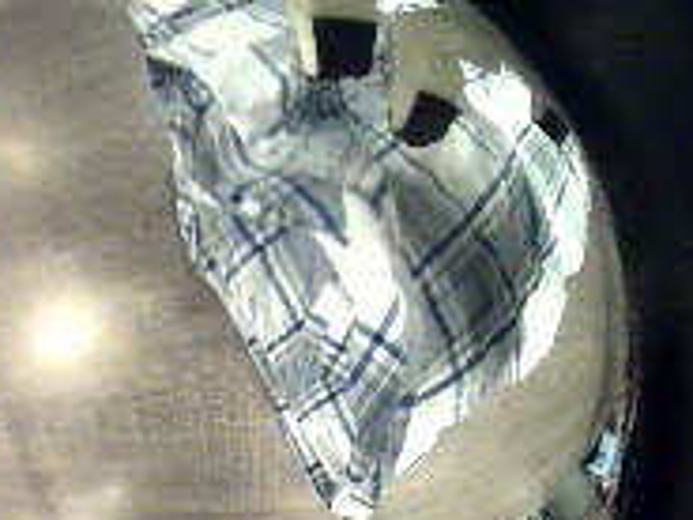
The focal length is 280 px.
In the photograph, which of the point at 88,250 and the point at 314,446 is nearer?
the point at 88,250

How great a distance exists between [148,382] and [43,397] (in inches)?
2.22

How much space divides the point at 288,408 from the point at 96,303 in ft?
0.303

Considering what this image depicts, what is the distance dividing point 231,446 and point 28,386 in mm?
104

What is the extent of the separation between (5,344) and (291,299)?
13.1cm

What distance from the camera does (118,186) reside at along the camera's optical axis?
0.088 meters

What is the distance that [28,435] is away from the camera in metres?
0.054

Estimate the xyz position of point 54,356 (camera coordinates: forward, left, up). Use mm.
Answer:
(68, 113, -31)

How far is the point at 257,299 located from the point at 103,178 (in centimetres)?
7.6

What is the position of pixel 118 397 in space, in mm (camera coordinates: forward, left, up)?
(79, 86, -53)

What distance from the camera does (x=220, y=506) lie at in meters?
0.096

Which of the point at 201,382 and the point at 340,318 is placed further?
the point at 340,318

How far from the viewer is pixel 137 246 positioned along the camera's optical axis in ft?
0.293

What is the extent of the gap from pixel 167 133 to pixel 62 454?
0.518ft

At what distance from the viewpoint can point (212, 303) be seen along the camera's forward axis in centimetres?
10.0

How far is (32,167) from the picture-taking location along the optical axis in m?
0.073

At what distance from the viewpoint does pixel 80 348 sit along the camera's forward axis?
0.074 metres

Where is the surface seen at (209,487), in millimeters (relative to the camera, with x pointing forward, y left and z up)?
(94, 50, -103)

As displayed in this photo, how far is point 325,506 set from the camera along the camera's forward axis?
12.0cm

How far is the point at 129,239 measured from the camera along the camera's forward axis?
0.088 meters

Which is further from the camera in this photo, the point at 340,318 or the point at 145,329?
the point at 340,318
